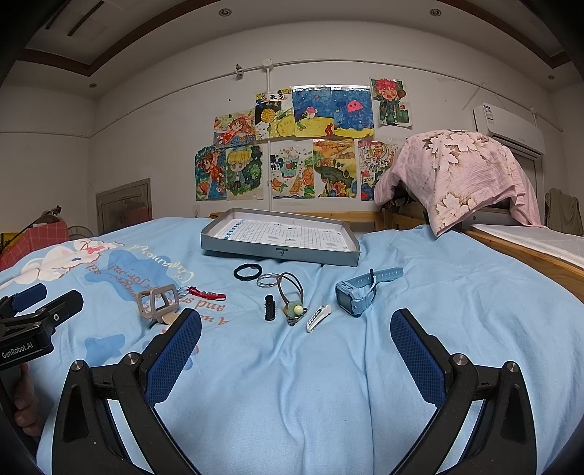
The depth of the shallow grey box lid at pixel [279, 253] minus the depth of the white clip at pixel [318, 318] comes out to 18.8 centimetres.
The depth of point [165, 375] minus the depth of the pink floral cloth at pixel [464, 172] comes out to -40.4 centimetres.
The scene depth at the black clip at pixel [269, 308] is 28.9 centimetres.
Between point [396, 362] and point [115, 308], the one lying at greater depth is point [115, 308].
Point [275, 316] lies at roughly 27.5 centimetres from the camera.
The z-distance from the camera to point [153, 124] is 140.1 centimetres.
